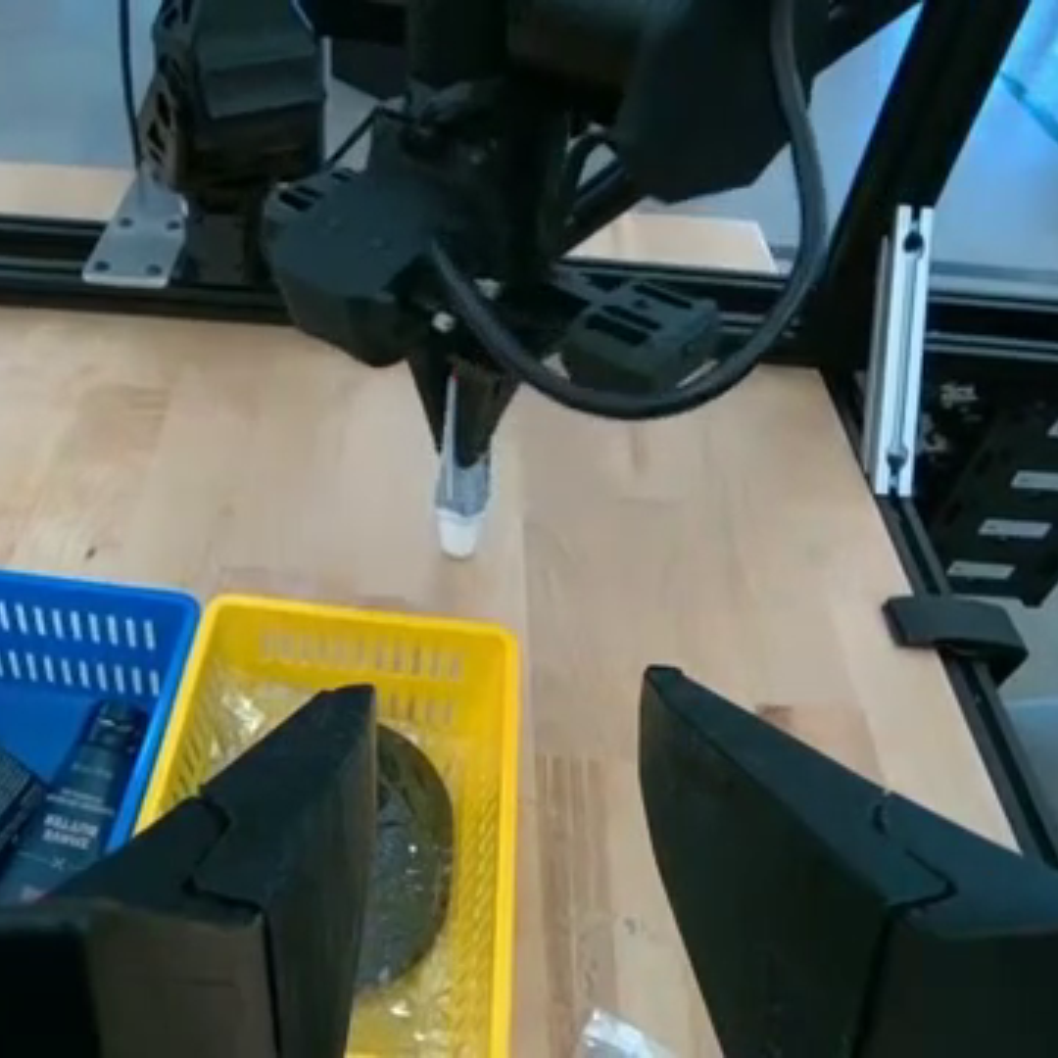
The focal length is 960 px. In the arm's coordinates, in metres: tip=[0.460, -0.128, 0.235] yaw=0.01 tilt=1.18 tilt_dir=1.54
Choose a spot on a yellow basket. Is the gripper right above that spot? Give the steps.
Yellow basket: pixel (348, 653)
Where the gripper would land: below the picture
Gap right in the picture ≈ -0.019 m
Gap up in the picture ≈ 0.161 m
Picture right, in the arm's axes = (cos(yaw), sin(yaw)) = (cos(0.01), sin(0.01)) = (1.000, 0.010)
Picture up, in the arm's axes = (-sin(yaw), cos(yaw)) = (-0.010, 1.000)
Move = gap right × picture right + gap up × picture up = -0.019 × (1.000, 0.010) + 0.161 × (-0.010, 1.000) = (-0.021, 0.161) m
New position = tip + move = (0.460, -0.128) + (-0.021, 0.161) = (0.439, 0.033) m
Distance to move = √((-0.021)² + 0.161²) = 0.162 m
Lined up (within 0.02 m)? 0.162 ≥ 0.02, so no
